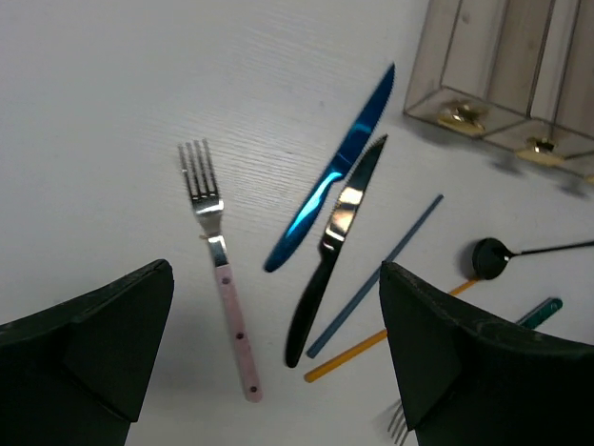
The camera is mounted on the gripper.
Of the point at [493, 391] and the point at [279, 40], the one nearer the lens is the point at [493, 391].
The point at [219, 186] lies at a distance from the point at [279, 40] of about 13.7 centimetres.
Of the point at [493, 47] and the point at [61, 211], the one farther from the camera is the point at [493, 47].
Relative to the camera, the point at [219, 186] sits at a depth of 30.8 centimetres.
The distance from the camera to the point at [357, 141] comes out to 33.1 centimetres.
